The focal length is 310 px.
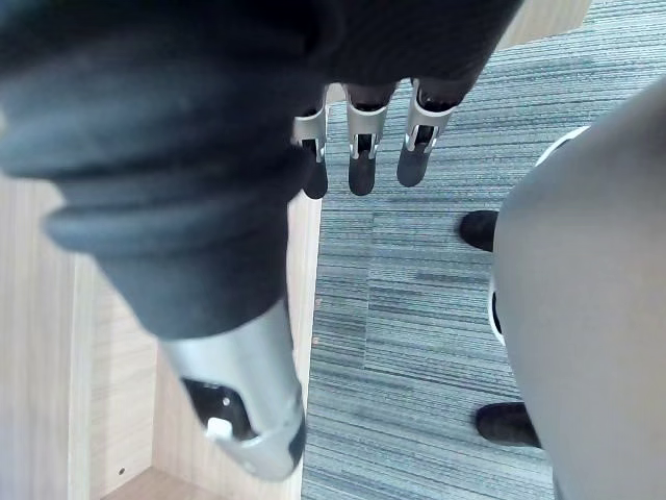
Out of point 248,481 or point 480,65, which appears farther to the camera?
point 248,481

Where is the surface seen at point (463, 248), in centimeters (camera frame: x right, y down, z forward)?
(24.9, -2.5, 56.5)

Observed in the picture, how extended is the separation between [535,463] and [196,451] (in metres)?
0.661

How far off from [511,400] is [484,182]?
1.238ft

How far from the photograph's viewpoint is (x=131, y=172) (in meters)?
0.041

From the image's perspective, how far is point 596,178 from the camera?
125mm

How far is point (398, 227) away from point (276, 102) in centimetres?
58.1

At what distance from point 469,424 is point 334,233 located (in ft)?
1.420

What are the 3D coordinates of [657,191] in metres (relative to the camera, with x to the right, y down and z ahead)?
(0.113, -0.024, 0.104)

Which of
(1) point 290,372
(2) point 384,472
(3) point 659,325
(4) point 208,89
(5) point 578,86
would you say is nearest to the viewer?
(4) point 208,89

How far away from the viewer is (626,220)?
0.369 ft

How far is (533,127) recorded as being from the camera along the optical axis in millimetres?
520

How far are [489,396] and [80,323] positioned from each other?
0.597 meters

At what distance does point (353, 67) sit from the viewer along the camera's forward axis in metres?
0.061

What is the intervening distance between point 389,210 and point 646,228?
514 mm

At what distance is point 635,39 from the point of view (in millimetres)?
463

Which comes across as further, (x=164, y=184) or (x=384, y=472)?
(x=384, y=472)

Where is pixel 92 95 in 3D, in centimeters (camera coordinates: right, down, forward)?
(-2.8, -2.0, 3.8)

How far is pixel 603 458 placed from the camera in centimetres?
12.0

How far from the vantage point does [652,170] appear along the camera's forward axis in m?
0.106

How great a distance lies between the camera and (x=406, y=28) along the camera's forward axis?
0.053 meters

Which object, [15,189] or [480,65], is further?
[15,189]

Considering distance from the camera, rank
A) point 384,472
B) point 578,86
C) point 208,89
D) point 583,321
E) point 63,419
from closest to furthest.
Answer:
point 208,89 → point 583,321 → point 63,419 → point 578,86 → point 384,472
